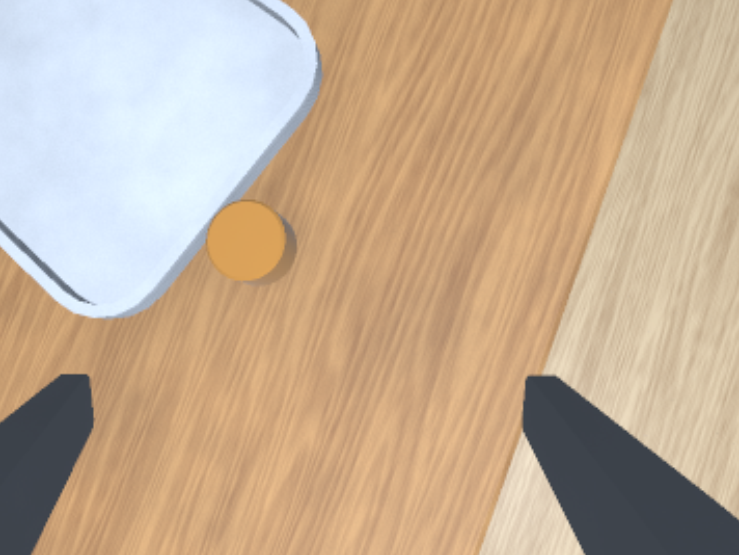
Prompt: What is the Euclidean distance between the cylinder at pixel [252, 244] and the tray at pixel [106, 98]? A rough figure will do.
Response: 10 cm.

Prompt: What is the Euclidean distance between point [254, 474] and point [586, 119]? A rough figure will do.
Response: 18 cm.

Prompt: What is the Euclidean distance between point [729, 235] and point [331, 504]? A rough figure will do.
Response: 110 cm.

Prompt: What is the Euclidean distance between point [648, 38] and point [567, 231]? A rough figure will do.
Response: 8 cm.

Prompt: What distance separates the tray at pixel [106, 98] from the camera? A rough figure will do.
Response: 28 cm.

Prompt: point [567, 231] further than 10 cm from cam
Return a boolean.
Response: True

